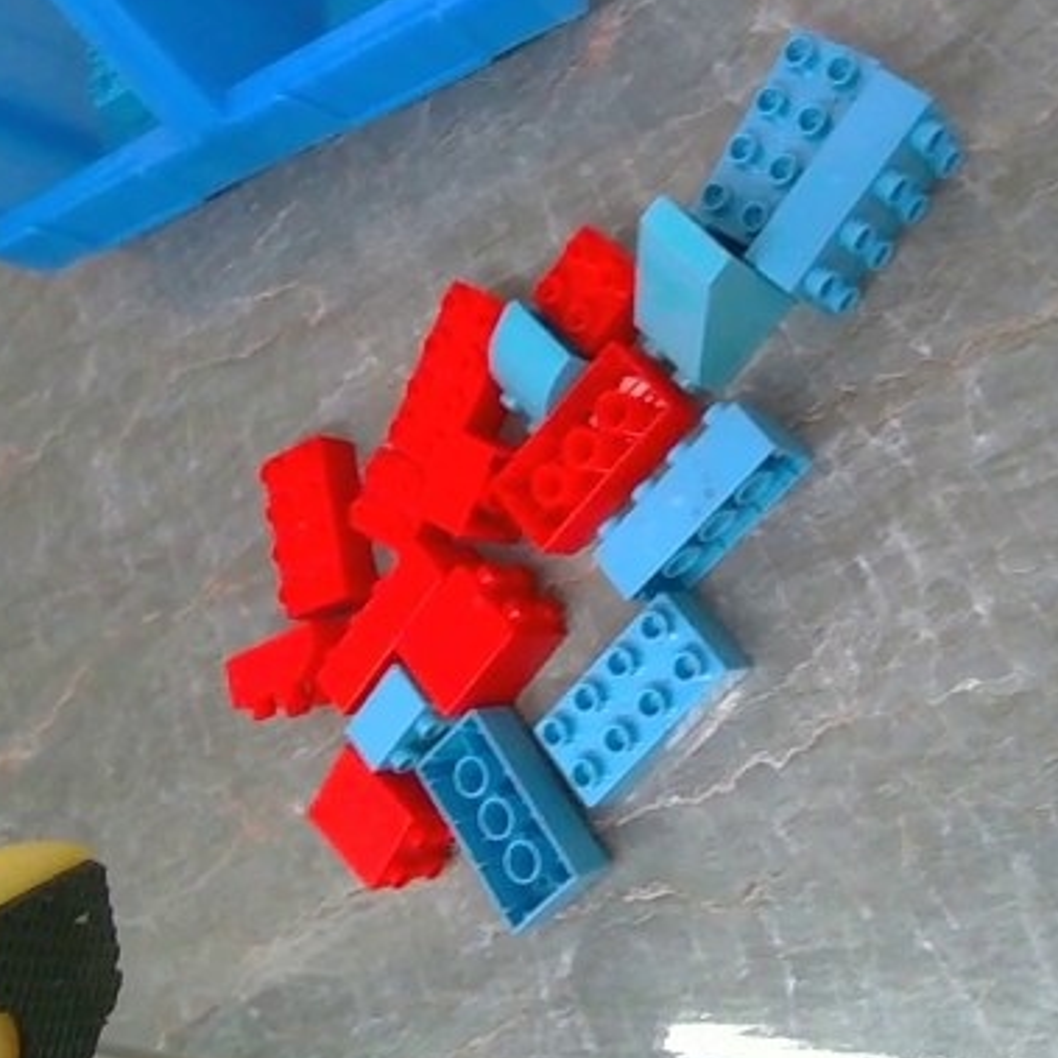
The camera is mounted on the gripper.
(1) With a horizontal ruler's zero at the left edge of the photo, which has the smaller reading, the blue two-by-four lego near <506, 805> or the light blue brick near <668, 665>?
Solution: the blue two-by-four lego
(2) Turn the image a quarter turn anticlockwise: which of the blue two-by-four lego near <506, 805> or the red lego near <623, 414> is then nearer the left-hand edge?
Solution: the red lego
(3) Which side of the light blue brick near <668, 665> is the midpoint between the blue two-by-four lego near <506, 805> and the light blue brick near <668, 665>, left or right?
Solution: left
